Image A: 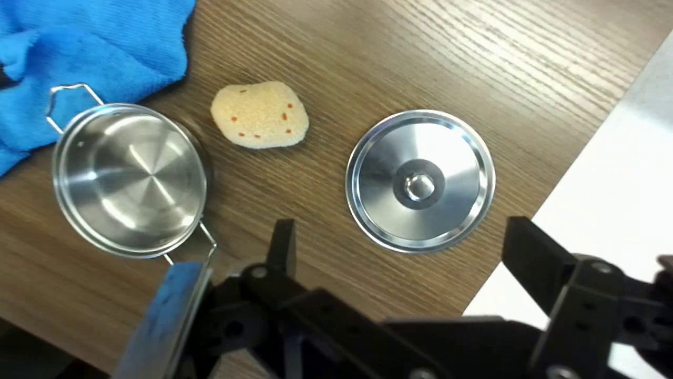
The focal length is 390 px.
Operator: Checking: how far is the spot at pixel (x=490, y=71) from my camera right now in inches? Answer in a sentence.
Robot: By my estimate, the spot at pixel (x=490, y=71) is 9.9 inches from the camera.
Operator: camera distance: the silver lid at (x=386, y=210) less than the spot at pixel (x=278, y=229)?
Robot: Nope
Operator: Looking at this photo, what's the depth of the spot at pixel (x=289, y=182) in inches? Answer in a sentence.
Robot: From where the picture was taken, the spot at pixel (x=289, y=182) is about 10.6 inches away.
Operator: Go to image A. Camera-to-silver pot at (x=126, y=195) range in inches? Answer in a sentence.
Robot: Measured from the camera, the silver pot at (x=126, y=195) is 10.5 inches away.
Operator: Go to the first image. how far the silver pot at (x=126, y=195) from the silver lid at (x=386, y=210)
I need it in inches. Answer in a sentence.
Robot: The distance separating the silver pot at (x=126, y=195) and the silver lid at (x=386, y=210) is roughly 7.1 inches.
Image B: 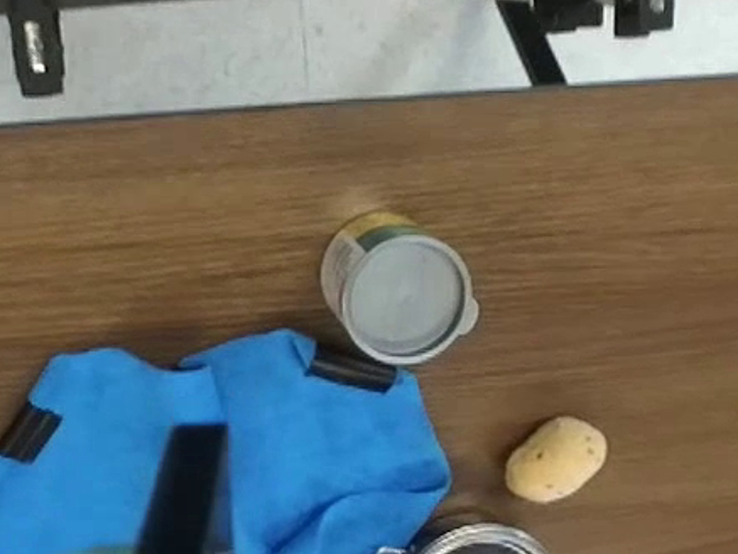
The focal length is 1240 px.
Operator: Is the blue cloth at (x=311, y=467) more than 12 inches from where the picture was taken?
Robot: Yep
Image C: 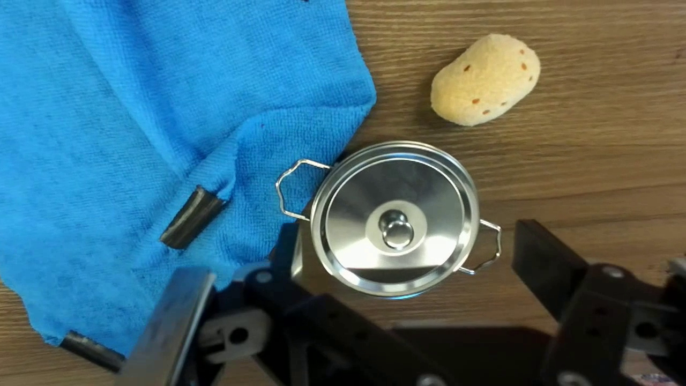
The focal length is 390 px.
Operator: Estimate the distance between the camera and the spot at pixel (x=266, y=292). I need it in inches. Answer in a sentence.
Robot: From the viewpoint of this photo, the spot at pixel (x=266, y=292) is 4.3 inches away.
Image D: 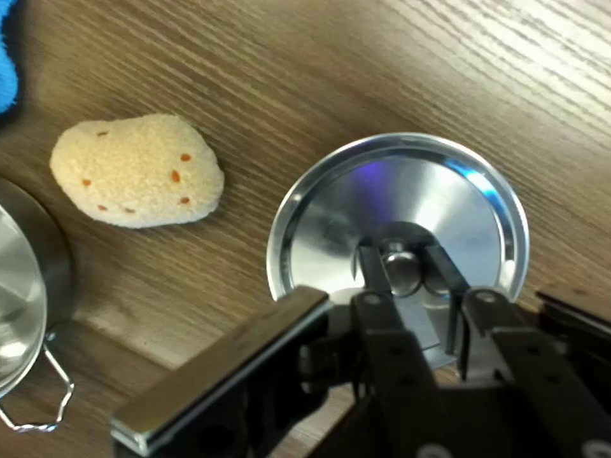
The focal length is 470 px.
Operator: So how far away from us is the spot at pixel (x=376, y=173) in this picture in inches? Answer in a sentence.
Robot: The camera is separated from the spot at pixel (x=376, y=173) by 7.1 inches.
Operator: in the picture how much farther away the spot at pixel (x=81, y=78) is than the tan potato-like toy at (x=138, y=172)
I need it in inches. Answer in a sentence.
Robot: The front-to-back separation from the tan potato-like toy at (x=138, y=172) back to the spot at pixel (x=81, y=78) is 1.2 inches.
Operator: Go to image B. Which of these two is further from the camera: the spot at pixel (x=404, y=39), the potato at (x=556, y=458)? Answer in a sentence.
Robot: Out of the spot at pixel (x=404, y=39) and the potato at (x=556, y=458), the one further from the camera is the spot at pixel (x=404, y=39).
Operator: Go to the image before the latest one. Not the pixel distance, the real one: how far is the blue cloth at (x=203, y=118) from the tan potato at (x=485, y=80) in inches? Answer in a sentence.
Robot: As the crow flies, the blue cloth at (x=203, y=118) to the tan potato at (x=485, y=80) is 6.3 inches.
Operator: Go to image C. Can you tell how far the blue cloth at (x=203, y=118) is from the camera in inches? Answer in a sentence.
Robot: In camera coordinates, the blue cloth at (x=203, y=118) has a depth of 9.2 inches.
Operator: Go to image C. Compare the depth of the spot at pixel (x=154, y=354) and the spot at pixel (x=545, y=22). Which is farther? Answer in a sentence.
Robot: Comparing the spot at pixel (x=154, y=354) with the spot at pixel (x=545, y=22), the object at greater depth is the spot at pixel (x=545, y=22).
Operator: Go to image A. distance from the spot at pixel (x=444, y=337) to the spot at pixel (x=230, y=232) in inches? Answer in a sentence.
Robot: The actual distance between the spot at pixel (x=444, y=337) and the spot at pixel (x=230, y=232) is close to 8.5 inches.
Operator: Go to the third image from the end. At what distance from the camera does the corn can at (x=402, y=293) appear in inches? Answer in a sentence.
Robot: The corn can at (x=402, y=293) has a depth from the camera of 24.7 inches.
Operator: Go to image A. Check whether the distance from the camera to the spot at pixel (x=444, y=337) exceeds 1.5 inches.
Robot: Yep
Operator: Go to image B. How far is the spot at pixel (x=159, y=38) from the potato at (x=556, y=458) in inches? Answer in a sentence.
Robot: Between the spot at pixel (x=159, y=38) and the potato at (x=556, y=458), the distance is 30.0 inches.
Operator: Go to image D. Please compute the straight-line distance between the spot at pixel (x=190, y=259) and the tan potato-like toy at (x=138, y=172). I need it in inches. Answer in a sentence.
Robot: In the real scene, the spot at pixel (x=190, y=259) and the tan potato-like toy at (x=138, y=172) are separated by 2.1 inches, point to point.
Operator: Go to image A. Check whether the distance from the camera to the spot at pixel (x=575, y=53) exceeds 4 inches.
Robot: Yep
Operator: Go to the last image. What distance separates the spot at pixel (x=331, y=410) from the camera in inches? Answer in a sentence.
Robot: Looking through the camera, the spot at pixel (x=331, y=410) is about 4.7 inches away.
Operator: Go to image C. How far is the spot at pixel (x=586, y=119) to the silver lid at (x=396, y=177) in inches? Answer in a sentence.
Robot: The actual distance between the spot at pixel (x=586, y=119) and the silver lid at (x=396, y=177) is close to 5.0 inches.
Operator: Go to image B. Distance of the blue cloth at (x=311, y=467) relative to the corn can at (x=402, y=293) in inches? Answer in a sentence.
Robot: Between the corn can at (x=402, y=293) and the blue cloth at (x=311, y=467), the distance is 5.1 inches.
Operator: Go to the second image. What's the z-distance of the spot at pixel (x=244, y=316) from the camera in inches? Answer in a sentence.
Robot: From the lens, the spot at pixel (x=244, y=316) is about 26.4 inches away.
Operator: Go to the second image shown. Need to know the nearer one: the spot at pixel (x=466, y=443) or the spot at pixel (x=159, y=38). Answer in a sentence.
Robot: When the spot at pixel (x=466, y=443) and the spot at pixel (x=159, y=38) are compared by distance to the camera, the closer is the spot at pixel (x=466, y=443).
